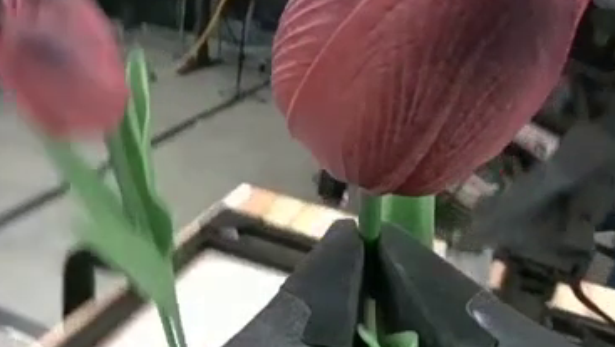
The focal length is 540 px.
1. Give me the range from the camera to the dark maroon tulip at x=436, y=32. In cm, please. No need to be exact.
8 cm
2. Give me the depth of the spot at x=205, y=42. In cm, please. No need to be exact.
458 cm
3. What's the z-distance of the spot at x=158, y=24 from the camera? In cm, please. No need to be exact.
506 cm
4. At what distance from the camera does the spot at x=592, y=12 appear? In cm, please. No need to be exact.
23 cm
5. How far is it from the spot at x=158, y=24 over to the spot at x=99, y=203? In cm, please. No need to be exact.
522 cm
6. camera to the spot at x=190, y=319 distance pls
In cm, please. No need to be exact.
54 cm
